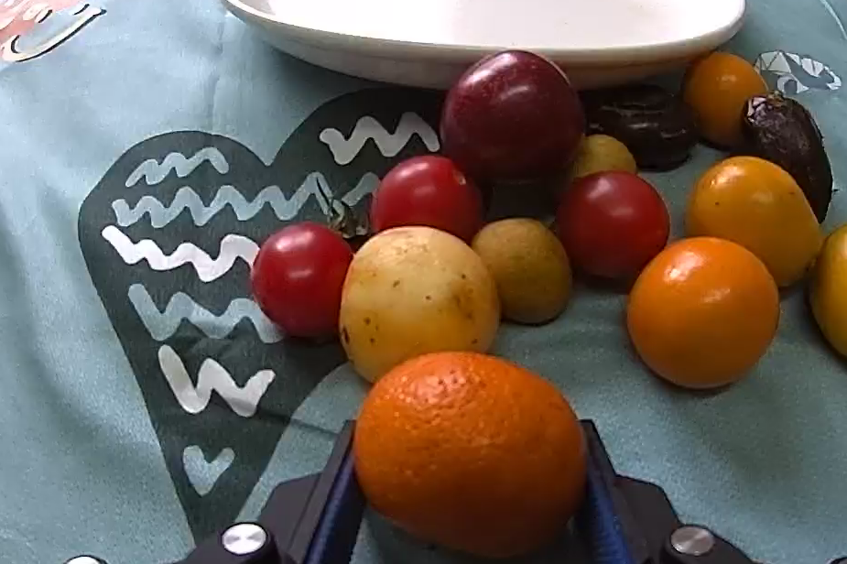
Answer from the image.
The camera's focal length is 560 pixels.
From the camera's angle, does the dark red fruit at column 514, row 115 head right if it's pushed at the dark purple fruit at column 778, row 128?
Options: no | yes
=> yes
In the picture, is moving to the dark purple fruit at column 778, row 128 from the centre a move towards or away from the right edge?
Options: towards | away from
=> towards
